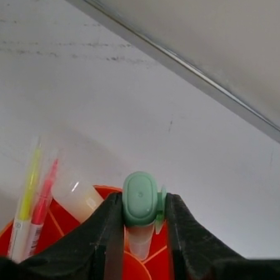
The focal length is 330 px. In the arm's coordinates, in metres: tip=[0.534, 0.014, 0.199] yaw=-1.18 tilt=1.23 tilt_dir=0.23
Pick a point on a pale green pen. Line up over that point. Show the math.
Pale green pen: pixel (142, 198)
Going straight down, the gripper lands at: (147, 200)
Gap right in the picture ≈ -0.008 m
Gap up in the picture ≈ -0.002 m
Picture right, in the arm's axes = (cos(yaw), sin(yaw)) = (cos(-1.18), sin(-1.18)) = (0.381, -0.925)
Picture up, in the arm's axes = (-sin(yaw), cos(yaw)) = (0.925, 0.381)
Move = gap right · picture right + gap up · picture up = -0.008 · (0.381, -0.925) + (-0.002) · (0.925, 0.381) = (-0.005, 0.007) m
Target = tip + move = (0.534, 0.014) + (-0.005, 0.007) = (0.529, 0.021) m
Length of the move = √((-0.005)² + 0.007²) = 0.009 m
Lined up to begin with (within 0.02 m)? 0.009 < 0.02, so yes
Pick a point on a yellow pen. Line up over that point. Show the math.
Yellow pen: pixel (31, 186)
Going straight down, the gripper lands at: (147, 200)
Gap right in the picture ≈ -0.048 m
Gap up in the picture ≈ 0.017 m
Picture right, in the arm's axes = (cos(yaw), sin(yaw)) = (cos(-1.18), sin(-1.18)) = (0.381, -0.925)
Picture up, in the arm's axes = (-sin(yaw), cos(yaw)) = (0.925, 0.381)
Move = gap right · picture right + gap up · picture up = -0.048 · (0.381, -0.925) + 0.017 · (0.925, 0.381) = (-0.003, 0.051) m
Target = tip + move = (0.534, 0.014) + (-0.003, 0.051) = (0.531, 0.065) m
Length of the move = √((-0.003)² + 0.051²) = 0.051 m
Lined up to begin with (within 0.02 m)? 0.051 ≥ 0.02, so no
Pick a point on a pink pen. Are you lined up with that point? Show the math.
Pink pen: pixel (46, 192)
Going straight down, the gripper lands at: (147, 200)
Gap right in the picture ≈ -0.040 m
Gap up in the picture ≈ 0.014 m
Picture right, in the arm's axes = (cos(yaw), sin(yaw)) = (cos(-1.18), sin(-1.18)) = (0.381, -0.925)
Picture up, in the arm's axes = (-sin(yaw), cos(yaw)) = (0.925, 0.381)
Move = gap right · picture right + gap up · picture up = -0.040 · (0.381, -0.925) + 0.014 · (0.925, 0.381) = (-0.002, 0.042) m
Target = tip + move = (0.534, 0.014) + (-0.002, 0.042) = (0.532, 0.056) m
Length of the move = √((-0.002)² + 0.042²) = 0.042 m
Lined up (within 0.02 m)? 0.042 ≥ 0.02, so no
